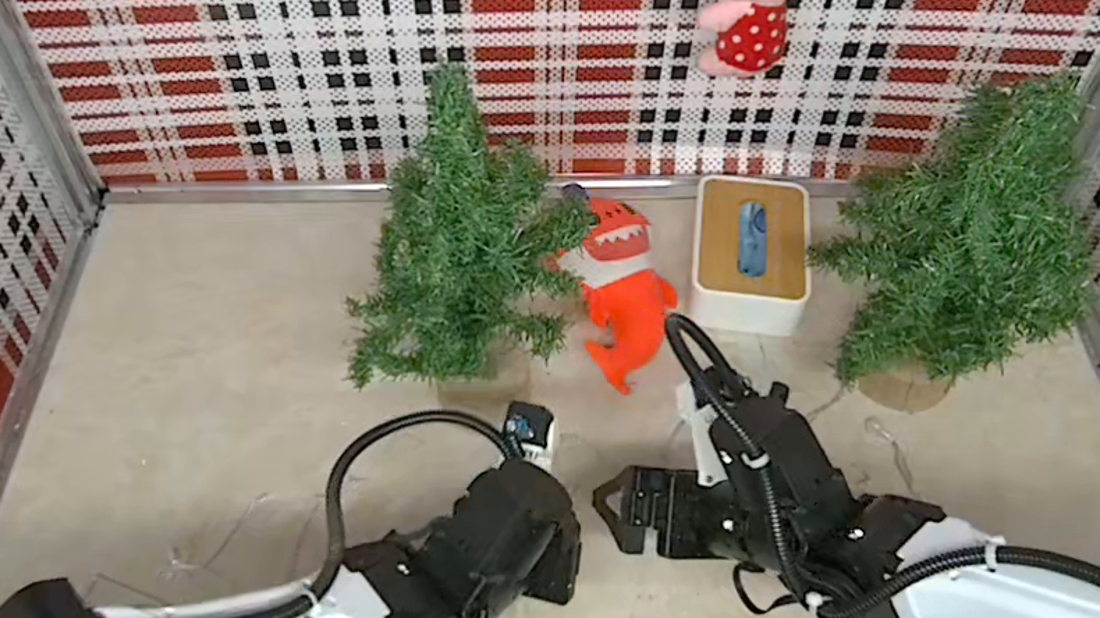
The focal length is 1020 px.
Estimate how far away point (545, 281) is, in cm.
84.0
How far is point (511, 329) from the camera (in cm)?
93.3
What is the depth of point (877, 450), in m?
1.00
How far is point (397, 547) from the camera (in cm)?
68.0
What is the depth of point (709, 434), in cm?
70.5
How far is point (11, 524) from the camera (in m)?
0.98
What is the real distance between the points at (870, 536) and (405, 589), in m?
0.30
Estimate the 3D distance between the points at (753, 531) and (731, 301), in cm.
39.5
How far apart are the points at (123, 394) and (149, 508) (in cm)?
13.7
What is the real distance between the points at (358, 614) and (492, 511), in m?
0.11
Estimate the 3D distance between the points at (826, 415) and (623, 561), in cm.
26.9
